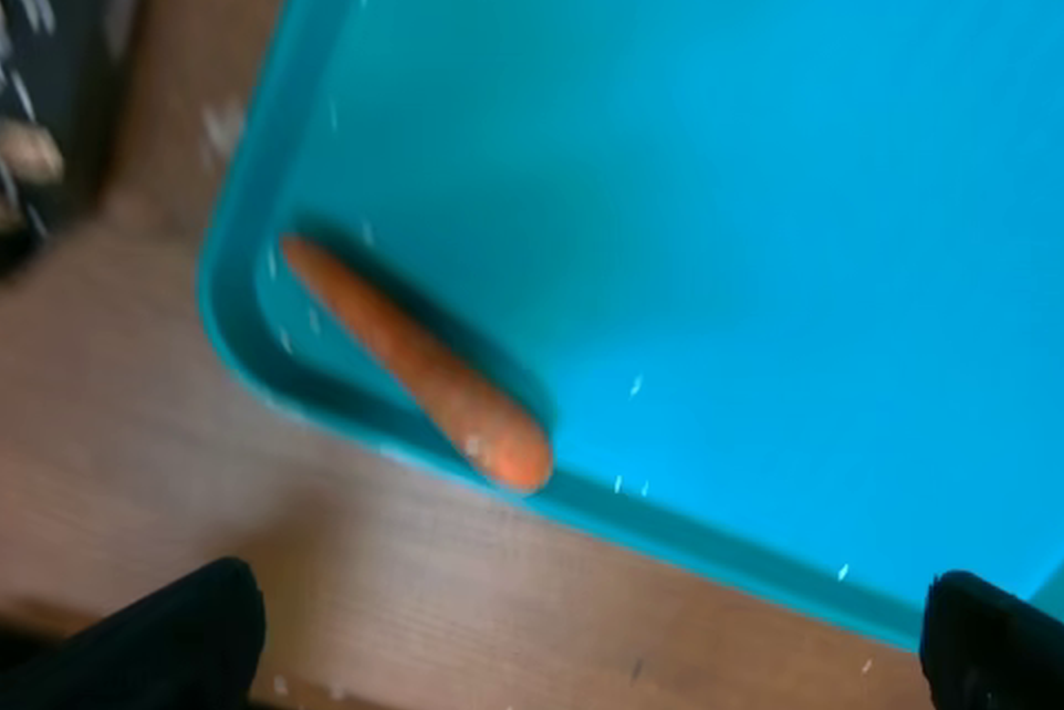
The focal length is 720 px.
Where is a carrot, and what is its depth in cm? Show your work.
Pixel: (483, 421)
Edges: (299, 237), (544, 482)
Size in pixels = sqrt((544 - 299)**2 + (482 - 237)**2) = 346 px
Actual size ~ 12.4 cm
Distance = focal length * actual size / size in pixels = 720 * 12.4 / 346 = 25.8 cm
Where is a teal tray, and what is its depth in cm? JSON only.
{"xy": [837, 209], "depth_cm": 26.7}
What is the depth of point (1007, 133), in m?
0.26
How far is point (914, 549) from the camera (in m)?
0.33
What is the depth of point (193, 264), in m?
0.26
